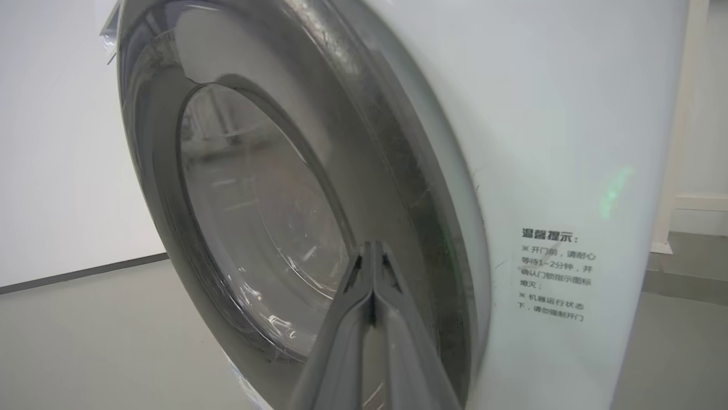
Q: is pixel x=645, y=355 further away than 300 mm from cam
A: Yes
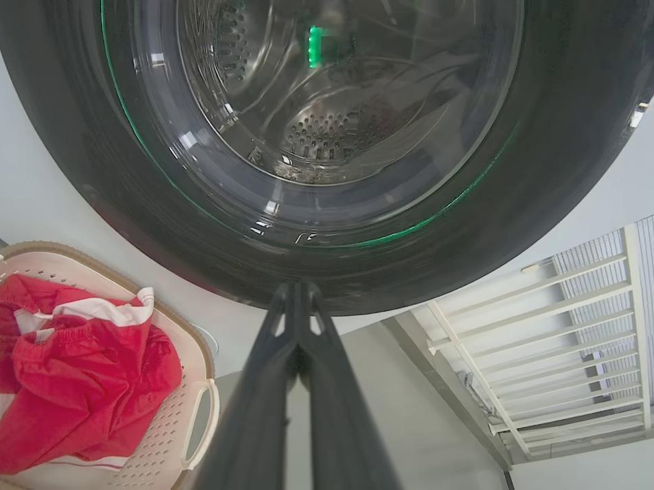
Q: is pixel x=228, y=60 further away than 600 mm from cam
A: No
